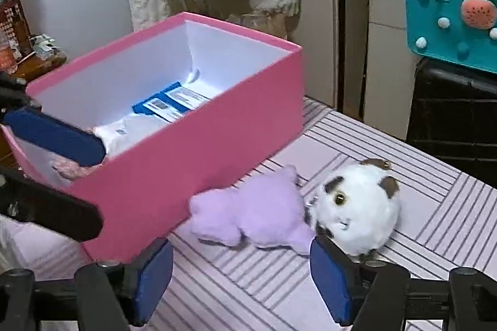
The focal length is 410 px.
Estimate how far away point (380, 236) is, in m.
0.307
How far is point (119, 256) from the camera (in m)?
0.345
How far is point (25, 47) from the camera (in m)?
1.144
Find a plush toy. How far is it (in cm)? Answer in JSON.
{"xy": [265, 211], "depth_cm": 34.8}
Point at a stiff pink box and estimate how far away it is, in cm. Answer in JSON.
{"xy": [192, 52], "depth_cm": 56.5}
